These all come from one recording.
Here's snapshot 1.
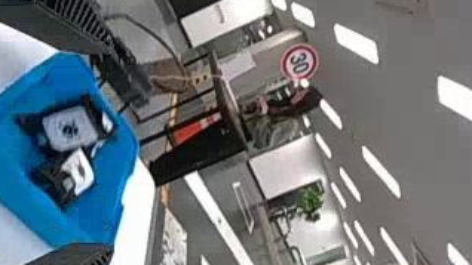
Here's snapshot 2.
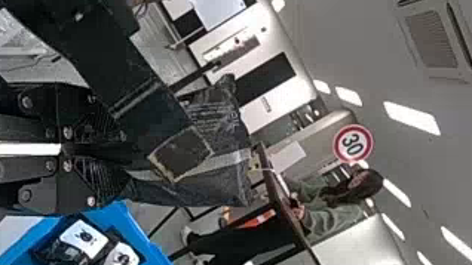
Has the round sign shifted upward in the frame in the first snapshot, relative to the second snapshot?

Yes

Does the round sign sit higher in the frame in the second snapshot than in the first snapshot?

No

